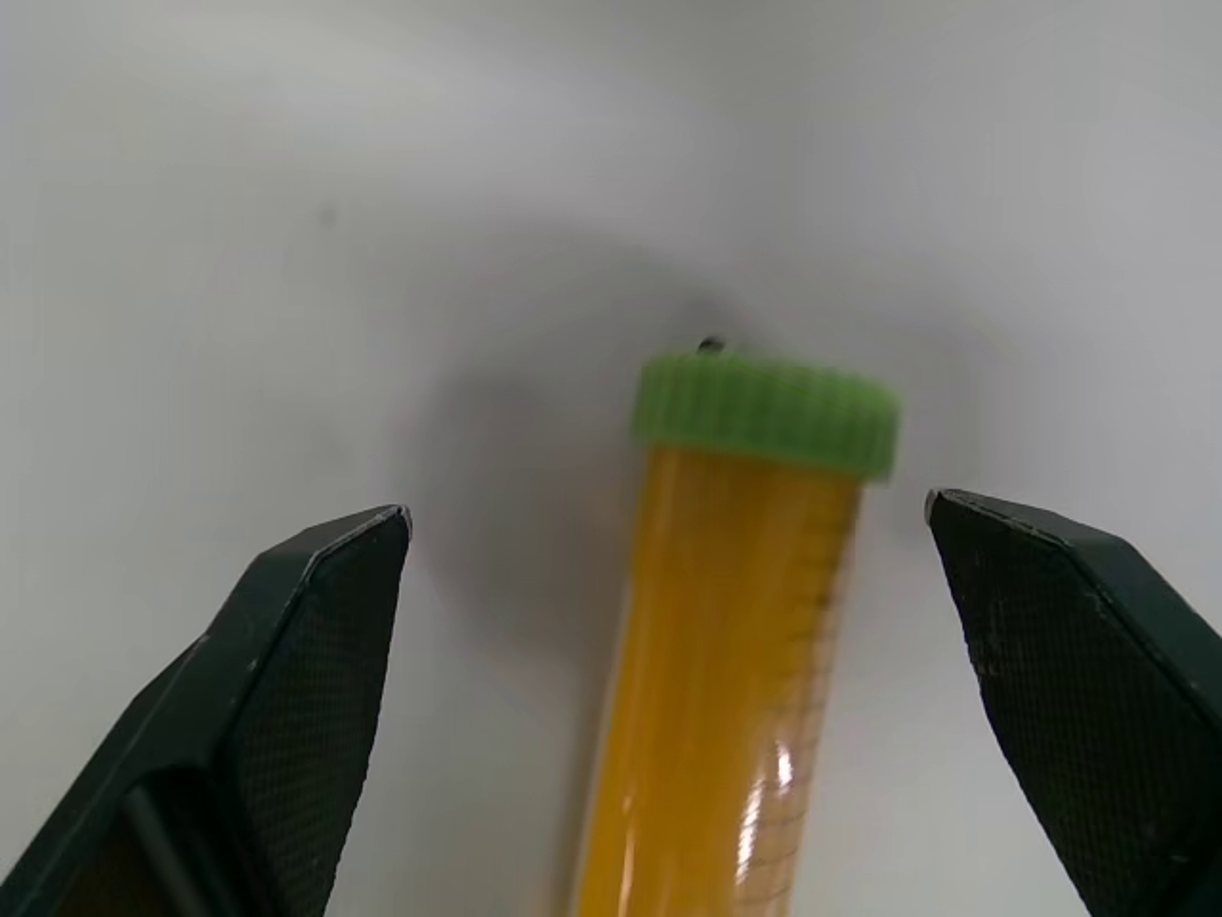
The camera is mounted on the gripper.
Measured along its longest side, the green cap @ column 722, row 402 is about 4 cm.
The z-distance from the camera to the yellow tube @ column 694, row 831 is 10 cm.
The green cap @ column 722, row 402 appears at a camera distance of 9 cm.
